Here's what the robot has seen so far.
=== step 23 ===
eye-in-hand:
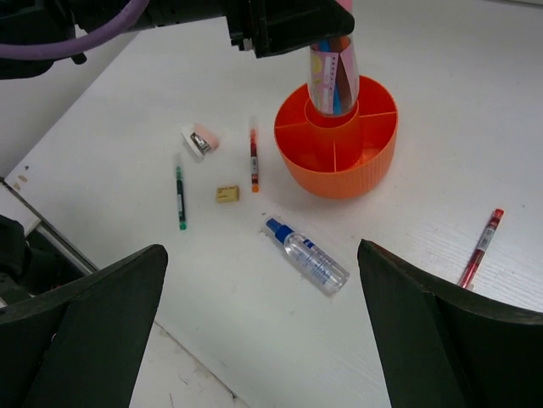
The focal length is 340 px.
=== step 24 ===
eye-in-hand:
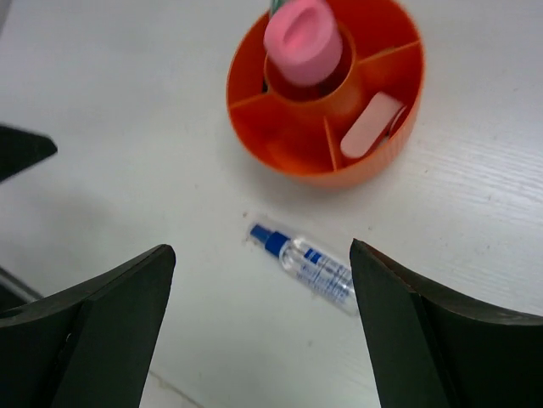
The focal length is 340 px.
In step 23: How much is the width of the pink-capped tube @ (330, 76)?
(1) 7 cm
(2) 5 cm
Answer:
(2) 5 cm
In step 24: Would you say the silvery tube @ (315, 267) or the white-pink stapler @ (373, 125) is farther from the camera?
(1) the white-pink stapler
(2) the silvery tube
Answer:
(2) the silvery tube
